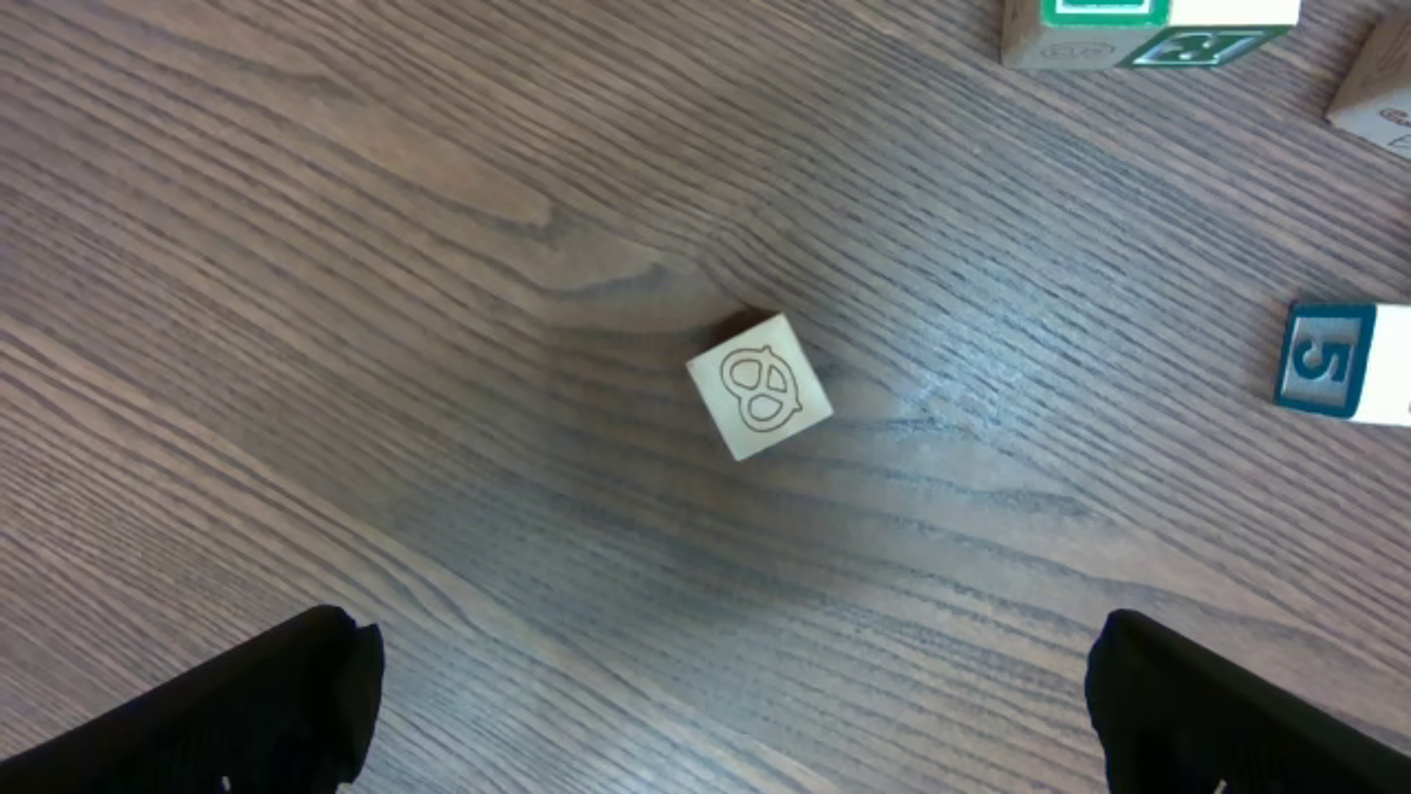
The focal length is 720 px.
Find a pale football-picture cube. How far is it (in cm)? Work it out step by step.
Location: (757, 382)
Endpoints: (733, 337), (785, 437)
Span in pixels = sqrt((785 - 733)^2 + (437 - 337)^2) = 113 px
Real span ≈ 3.0 cm
Depth = focal length * real span / span in pixels = 720 * 3.0 / 113 = 19.1 cm
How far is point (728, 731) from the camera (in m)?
0.23
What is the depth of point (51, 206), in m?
0.23
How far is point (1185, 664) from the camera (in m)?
0.08
